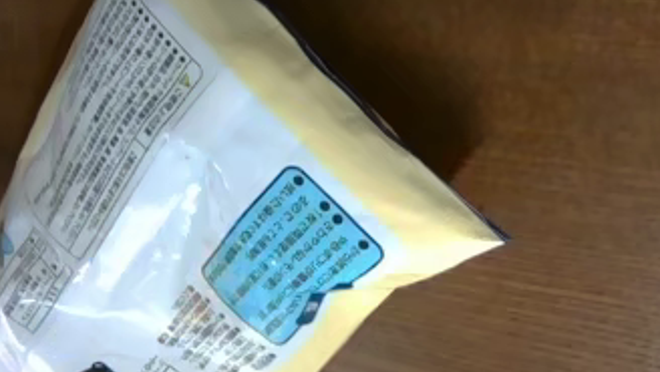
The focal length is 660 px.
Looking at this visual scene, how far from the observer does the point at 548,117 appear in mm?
165

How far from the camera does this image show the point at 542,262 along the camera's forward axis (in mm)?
179

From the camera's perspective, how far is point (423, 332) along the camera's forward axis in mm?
207

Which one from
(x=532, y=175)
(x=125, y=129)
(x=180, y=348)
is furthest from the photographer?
(x=180, y=348)

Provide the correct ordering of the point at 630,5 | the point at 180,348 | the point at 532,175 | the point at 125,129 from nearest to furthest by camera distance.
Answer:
the point at 630,5 < the point at 532,175 < the point at 125,129 < the point at 180,348

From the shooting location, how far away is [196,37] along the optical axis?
172mm

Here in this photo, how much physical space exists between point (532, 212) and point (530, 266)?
17 mm

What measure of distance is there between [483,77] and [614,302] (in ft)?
0.24

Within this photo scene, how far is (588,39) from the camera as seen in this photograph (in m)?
0.15

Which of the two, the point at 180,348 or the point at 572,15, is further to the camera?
the point at 180,348

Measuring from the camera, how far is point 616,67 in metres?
0.15

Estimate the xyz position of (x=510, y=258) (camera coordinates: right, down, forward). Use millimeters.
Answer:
(52, 21, 183)

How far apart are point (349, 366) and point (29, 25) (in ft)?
0.53

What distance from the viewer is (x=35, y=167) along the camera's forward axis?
224 mm

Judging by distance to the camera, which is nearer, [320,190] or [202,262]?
[320,190]

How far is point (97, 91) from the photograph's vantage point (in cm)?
19.6

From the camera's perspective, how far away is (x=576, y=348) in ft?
0.60

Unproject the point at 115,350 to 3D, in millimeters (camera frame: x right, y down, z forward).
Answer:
(-69, 54, 230)

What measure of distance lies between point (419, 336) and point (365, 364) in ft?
0.08

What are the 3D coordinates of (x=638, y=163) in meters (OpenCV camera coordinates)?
(0.079, -0.006, 0.157)

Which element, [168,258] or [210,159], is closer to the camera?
[210,159]

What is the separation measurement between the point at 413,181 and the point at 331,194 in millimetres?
21

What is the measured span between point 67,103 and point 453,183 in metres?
0.12
